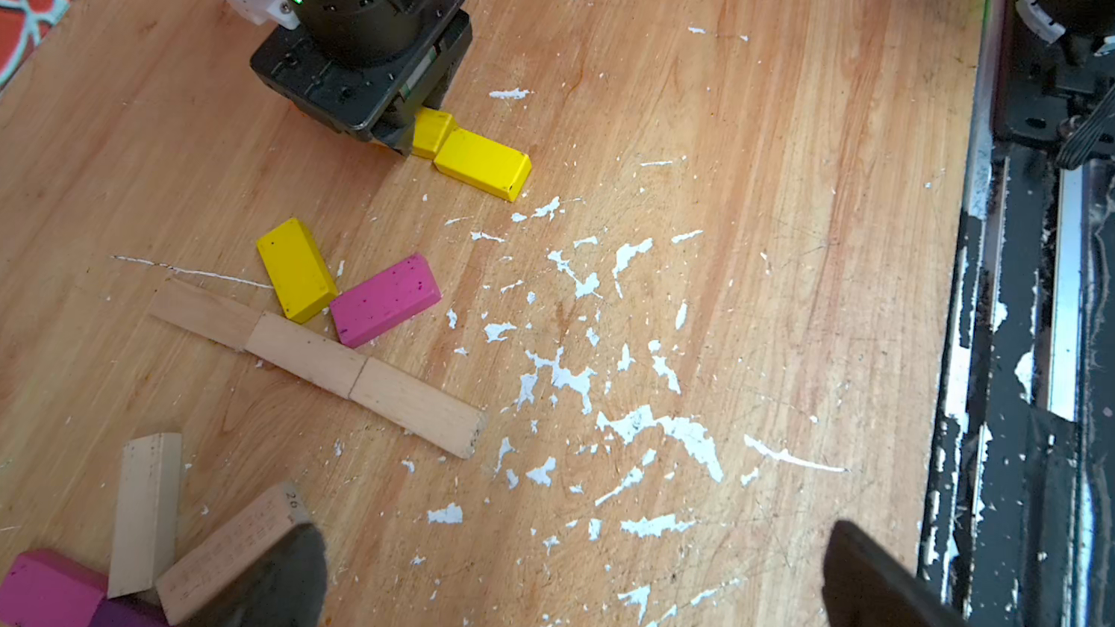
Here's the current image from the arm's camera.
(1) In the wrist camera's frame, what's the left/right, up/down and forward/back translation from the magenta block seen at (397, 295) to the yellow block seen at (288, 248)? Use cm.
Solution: left by 7.7; up by 2.6; forward by 1.9
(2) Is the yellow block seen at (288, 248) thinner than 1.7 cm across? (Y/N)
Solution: N
